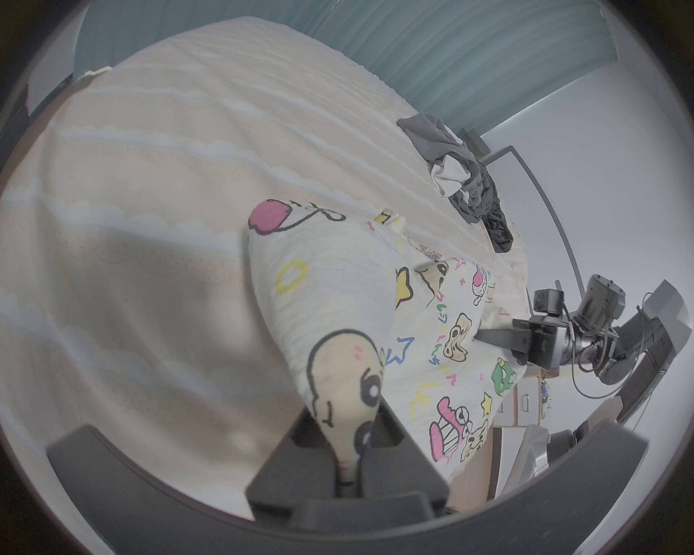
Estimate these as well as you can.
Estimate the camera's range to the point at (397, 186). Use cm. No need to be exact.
25
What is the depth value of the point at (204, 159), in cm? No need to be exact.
10
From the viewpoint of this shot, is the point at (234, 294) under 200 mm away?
yes
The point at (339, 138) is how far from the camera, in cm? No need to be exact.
21
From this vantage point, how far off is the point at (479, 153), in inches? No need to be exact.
52
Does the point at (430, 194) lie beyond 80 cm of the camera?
no
